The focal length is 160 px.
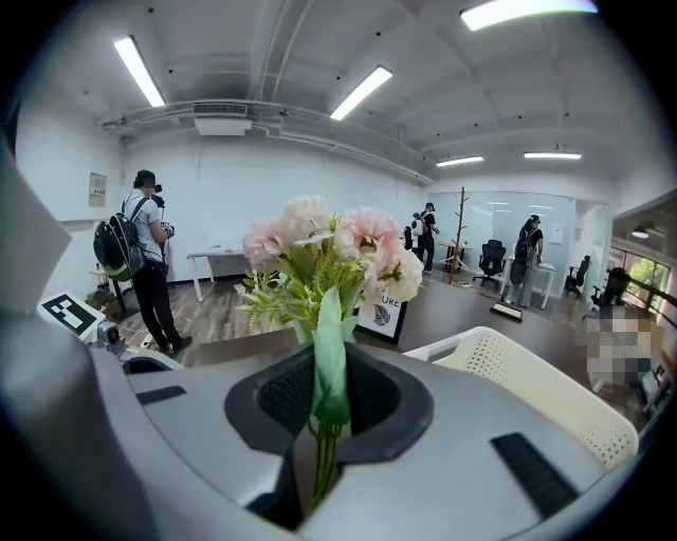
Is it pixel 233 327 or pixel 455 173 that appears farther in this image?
pixel 455 173

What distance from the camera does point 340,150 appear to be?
10.170 feet

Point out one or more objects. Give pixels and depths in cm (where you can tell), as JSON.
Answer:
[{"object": "flowers", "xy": [323, 255], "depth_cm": 11.1}, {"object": "basket", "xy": [528, 397]}]

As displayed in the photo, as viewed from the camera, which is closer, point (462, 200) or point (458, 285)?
point (462, 200)

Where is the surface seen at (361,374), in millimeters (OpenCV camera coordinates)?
(14, 62, 81)

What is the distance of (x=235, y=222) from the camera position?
2806 millimetres

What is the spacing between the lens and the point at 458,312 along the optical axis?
551 mm

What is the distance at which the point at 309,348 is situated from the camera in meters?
0.094

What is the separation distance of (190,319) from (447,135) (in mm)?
6278

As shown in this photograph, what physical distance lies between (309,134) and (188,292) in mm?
3769

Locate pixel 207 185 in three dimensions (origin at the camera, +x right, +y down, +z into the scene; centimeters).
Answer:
(-248.0, -157.6, 241.5)

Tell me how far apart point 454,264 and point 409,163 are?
11.485 feet

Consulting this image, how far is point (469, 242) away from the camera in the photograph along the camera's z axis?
3636 millimetres

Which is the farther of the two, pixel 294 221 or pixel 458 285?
pixel 458 285

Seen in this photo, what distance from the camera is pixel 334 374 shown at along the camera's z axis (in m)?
0.086

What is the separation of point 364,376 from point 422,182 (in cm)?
622.4

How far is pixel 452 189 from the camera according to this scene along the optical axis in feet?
12.889

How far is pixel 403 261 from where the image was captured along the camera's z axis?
122 millimetres
